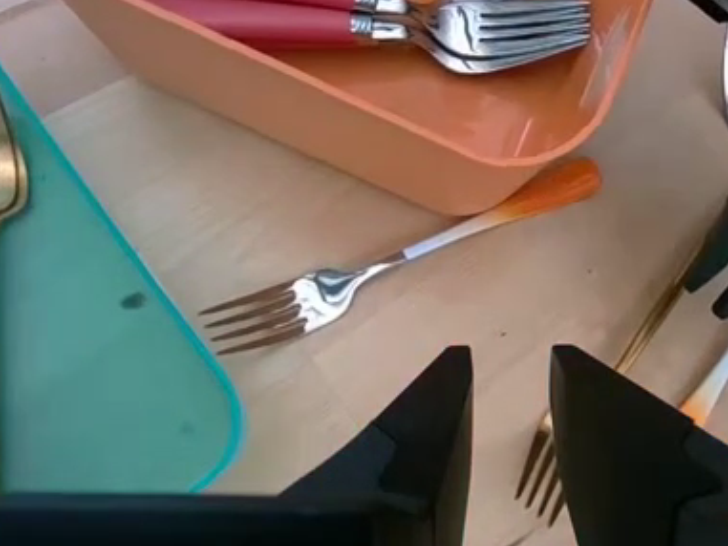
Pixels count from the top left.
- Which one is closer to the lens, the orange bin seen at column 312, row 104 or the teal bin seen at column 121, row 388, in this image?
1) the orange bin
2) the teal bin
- 1) the orange bin
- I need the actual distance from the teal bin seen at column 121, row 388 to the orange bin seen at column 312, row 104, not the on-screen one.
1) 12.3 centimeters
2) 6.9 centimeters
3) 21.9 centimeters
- 1) 12.3 centimeters
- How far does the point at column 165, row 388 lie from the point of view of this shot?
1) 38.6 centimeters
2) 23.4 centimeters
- 2) 23.4 centimeters
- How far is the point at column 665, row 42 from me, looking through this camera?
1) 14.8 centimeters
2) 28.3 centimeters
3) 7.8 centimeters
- 2) 28.3 centimeters
